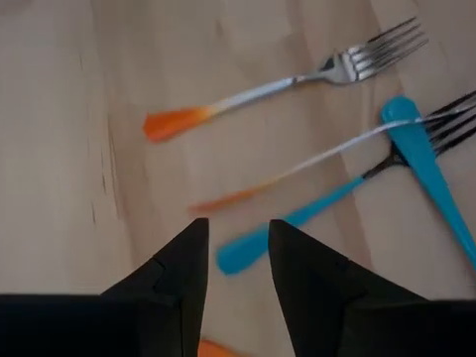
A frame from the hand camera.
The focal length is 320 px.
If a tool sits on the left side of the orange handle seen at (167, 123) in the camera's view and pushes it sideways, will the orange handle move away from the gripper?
no
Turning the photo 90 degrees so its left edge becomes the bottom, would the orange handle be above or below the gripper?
below
